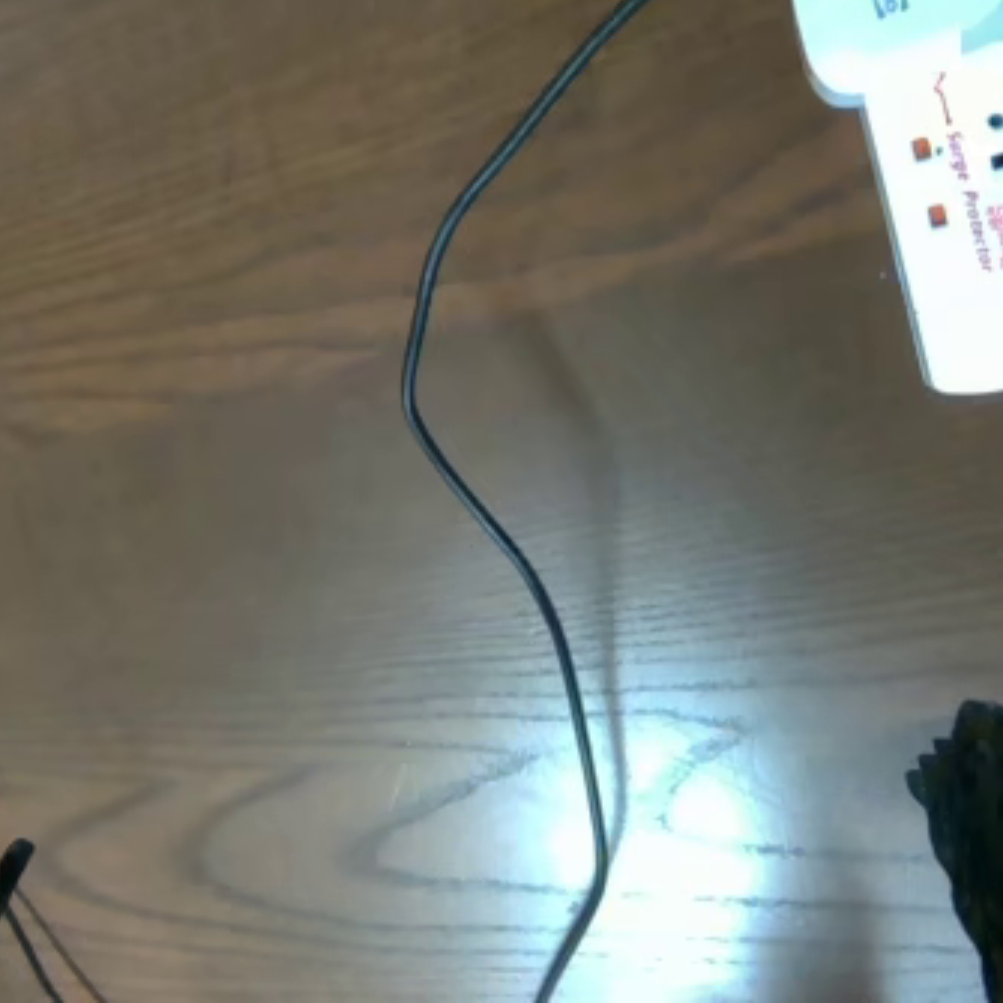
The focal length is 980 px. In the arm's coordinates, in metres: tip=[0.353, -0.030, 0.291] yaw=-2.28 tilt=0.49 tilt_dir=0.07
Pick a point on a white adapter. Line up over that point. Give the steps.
White adapter: pixel (938, 4)
Going straight down, the gripper lands at: (690, 488)
Gap right in the image ≈ 0.071 m
Gap up in the image ≈ 0.151 m
Image right, in the arm's axes = (cos(yaw), sin(yaw)) = (cos(-2.28), sin(-2.28)) = (-0.651, -0.759)
Image up, in the arm's axes = (-sin(yaw), cos(yaw)) = (0.759, -0.651)
Move = gap right × image right + gap up × image up = 0.071 × (-0.651, -0.759) + 0.151 × (0.759, -0.651) = (0.068, -0.152) m
New position = tip + move = (0.353, -0.030) + (0.068, -0.152) = (0.421, -0.182) m
Distance to move = √(0.068² + (-0.152)²) = 0.167 m
Lined up to begin with (within 0.02 m)? 0.167 ≥ 0.02, so no
